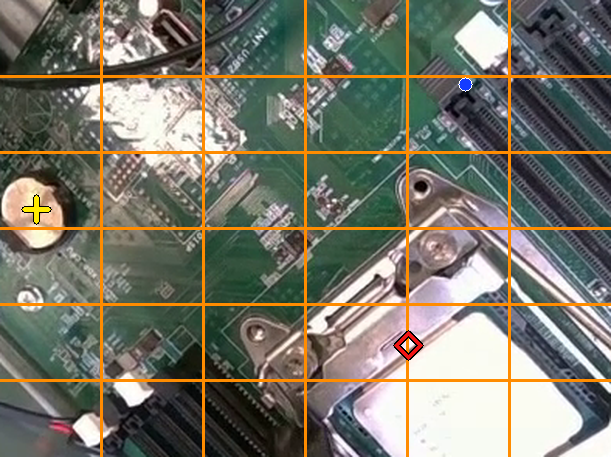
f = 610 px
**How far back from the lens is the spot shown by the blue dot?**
Roughly 126mm from the viewpoint.

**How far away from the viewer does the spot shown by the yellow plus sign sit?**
I'd say 164mm.

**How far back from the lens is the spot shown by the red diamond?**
Depth: 149mm.

